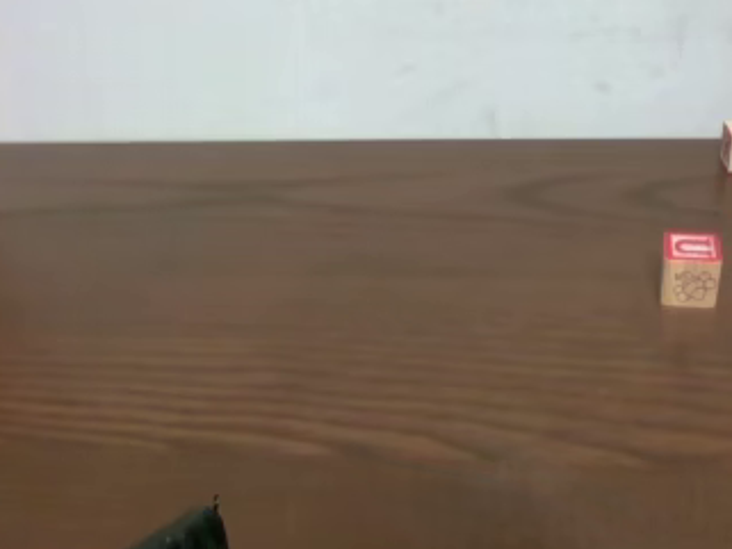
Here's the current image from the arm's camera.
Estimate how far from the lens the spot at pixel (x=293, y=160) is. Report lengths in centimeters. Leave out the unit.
61.0
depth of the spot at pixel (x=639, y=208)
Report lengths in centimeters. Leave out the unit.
47.7
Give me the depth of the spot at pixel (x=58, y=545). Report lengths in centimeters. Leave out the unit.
31.5
